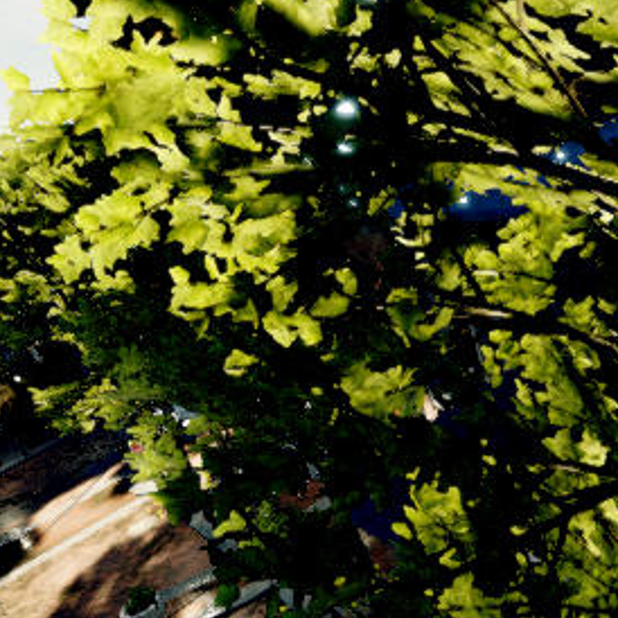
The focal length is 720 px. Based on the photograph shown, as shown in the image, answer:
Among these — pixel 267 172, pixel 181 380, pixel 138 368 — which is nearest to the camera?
pixel 267 172

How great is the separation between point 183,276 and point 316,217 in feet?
2.71

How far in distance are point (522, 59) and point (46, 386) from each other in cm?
3833

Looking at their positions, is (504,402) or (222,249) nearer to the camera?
(222,249)

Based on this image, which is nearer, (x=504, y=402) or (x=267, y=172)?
(x=267, y=172)

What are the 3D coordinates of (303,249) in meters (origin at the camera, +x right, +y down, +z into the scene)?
(-0.01, -0.29, 4.15)

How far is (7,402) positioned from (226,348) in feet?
123

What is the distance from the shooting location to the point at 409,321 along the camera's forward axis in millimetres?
4352

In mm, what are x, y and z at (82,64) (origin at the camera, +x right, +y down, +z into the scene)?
(-1110, -1170, 4122)

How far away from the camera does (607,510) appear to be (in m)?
5.07

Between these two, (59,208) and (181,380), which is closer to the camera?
(181,380)

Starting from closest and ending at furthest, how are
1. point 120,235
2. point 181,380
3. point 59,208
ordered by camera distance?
point 120,235, point 181,380, point 59,208

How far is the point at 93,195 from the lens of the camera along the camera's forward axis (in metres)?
16.0

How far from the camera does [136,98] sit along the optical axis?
3.32 metres

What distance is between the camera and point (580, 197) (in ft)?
14.8

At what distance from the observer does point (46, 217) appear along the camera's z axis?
21215mm

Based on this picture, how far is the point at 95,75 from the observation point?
10.6ft

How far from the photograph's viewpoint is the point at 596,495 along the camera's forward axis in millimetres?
3527

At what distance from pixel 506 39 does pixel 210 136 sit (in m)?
1.49

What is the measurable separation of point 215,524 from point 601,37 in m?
19.6

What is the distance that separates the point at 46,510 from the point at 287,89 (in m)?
26.1

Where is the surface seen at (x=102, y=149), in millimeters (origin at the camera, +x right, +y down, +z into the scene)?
(-1052, -776, 4175)

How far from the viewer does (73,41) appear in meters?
3.13
